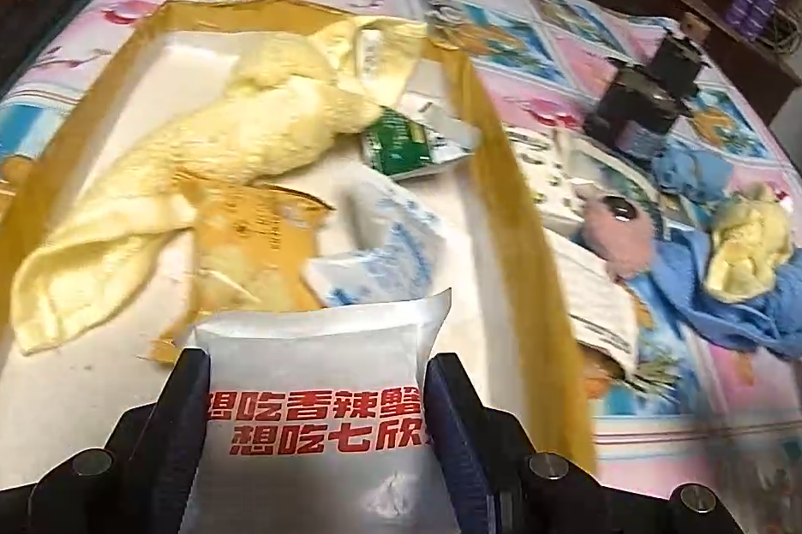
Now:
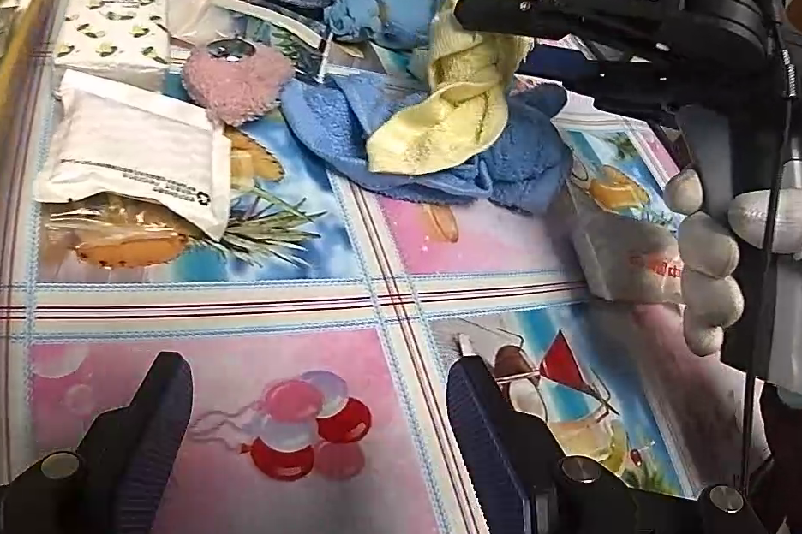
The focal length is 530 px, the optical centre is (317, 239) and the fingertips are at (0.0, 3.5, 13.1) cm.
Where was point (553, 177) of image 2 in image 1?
out of view
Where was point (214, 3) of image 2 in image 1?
[579, 149]
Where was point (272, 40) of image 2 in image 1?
[631, 195]
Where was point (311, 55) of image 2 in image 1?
[655, 210]
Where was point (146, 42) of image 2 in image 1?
[561, 193]
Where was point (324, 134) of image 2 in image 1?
[678, 287]
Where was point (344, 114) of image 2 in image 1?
[690, 269]
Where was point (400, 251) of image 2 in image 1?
[724, 392]
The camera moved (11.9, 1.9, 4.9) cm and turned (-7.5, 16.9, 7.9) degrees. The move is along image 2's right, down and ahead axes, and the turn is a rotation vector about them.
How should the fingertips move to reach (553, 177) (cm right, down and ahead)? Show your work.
Match in image 1: out of view, so can't triangulate
Depth by eye ~ 25.2 cm
Right of the camera ~ 12.2 cm
Down from the camera ~ -3.2 cm
Offset = (right, down, depth) - fingertips = (12.2, -3.2, 25.2) - (0.0, 3.5, 13.1) = (12.2, -6.7, 12.1) cm
Between the fingers? no
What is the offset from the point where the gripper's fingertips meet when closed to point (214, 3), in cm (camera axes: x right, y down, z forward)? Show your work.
Match in image 1: (579, 149)
Lens distortion: too large to triangulate
Depth by eye ~ 27.1 cm
Right of the camera ~ -5.7 cm
Down from the camera ~ -13.2 cm
Offset = (right, down, depth) - fingertips = (-5.7, -13.2, 27.1) - (0.0, 3.5, 13.1) = (-5.7, -16.7, 14.0) cm
Between the fingers? no
